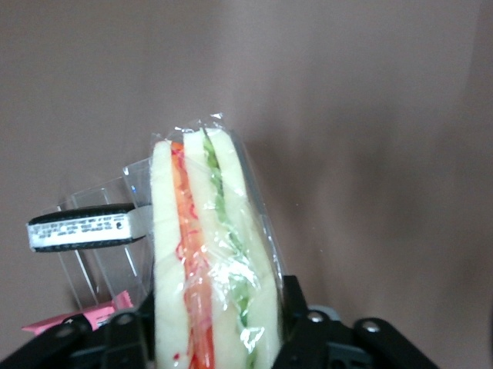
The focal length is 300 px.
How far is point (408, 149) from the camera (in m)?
0.330
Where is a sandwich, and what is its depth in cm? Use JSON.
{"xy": [216, 297], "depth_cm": 10.7}
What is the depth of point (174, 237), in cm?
11.8
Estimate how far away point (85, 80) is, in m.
0.343
